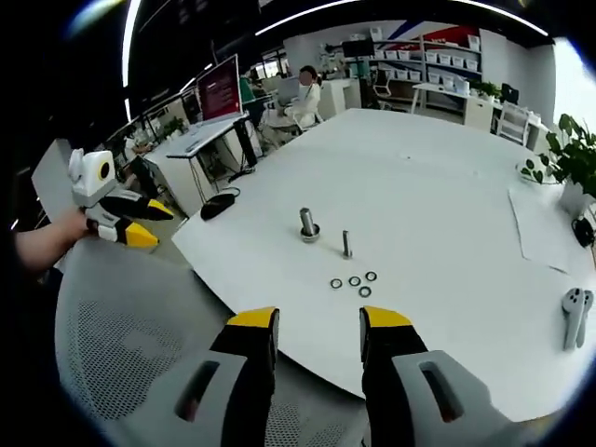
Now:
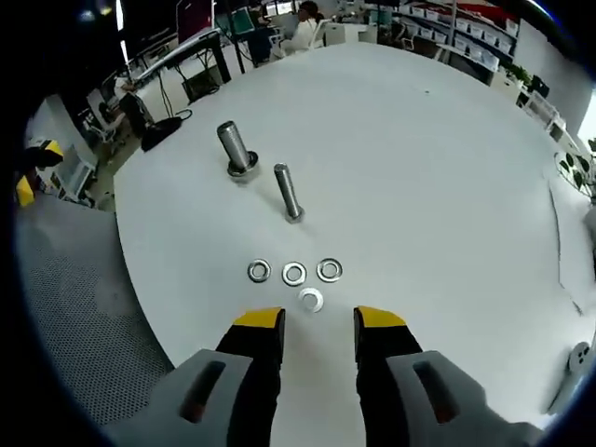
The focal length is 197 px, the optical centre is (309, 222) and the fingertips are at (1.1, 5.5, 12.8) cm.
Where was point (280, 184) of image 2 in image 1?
[344, 241]
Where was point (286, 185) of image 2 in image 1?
[347, 241]
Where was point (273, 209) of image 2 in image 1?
[334, 255]
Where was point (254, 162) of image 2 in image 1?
[318, 230]
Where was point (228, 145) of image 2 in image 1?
[305, 223]
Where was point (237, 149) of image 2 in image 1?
[310, 224]
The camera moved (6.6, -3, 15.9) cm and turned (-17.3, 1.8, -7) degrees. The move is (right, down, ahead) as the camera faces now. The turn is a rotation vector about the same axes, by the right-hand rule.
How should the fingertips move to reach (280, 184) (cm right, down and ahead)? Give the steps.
In image 1: (344, 241)
Lens distortion: small
Without the rotation = (344, 241) rotated by (17.3, -1.8, 7) degrees = (339, 185)
Disparity in x = 339 - 280 = 59 px
Pixels from centre = 339 - 309 = 30 px
Depth = (focal length * move right - pixels from centre * move ahead) / disparity = (197 * 6.6 - 30 * 15.9) / 59 = (1300.2 - 477) / 59 = 823.2 / 59 = 14.0 cm
Right of the camera = (x - centre x) * depth / focal length = (280 - 309) * 14.0 / 197 = -2.1 cm
Down from the camera = (y - centre y) * depth / focal length = (184 - 222) * 14.0 / 197 = -2.7 cm
Offset = (right, down, depth) - fingertips = (-2.1, -2.7, 14.0) - (1.1, 5.5, 12.8) = (-3.2, -8.2, 1.2) cm
Between the fingers? no
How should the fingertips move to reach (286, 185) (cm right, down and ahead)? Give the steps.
In image 1: (347, 241)
Lens distortion: small
Without the rotation = (347, 241) rotated by (17.3, -1.8, 7) degrees = (342, 185)
Disparity in x = 342 - 286 = 56 px
Pixels from centre = 342 - 309 = 33 px
Depth = (focal length * move right - pixels from centre * move ahead) / disparity = (197 * 6.6 - 33 * 15.9) / 56 = (1300.2 - 524.7) / 56 = 775.5 / 56 = 13.8 cm
Right of the camera = (x - centre x) * depth / focal length = (286 - 309) * 13.8 / 197 = -1.6 cm
Down from the camera = (y - centre y) * depth / focal length = (185 - 222) * 13.8 / 197 = -2.6 cm
Offset = (right, down, depth) - fingertips = (-1.6, -2.6, 13.8) - (1.1, 5.5, 12.8) = (-2.7, -8.1, 1.0) cm
Between the fingers? no
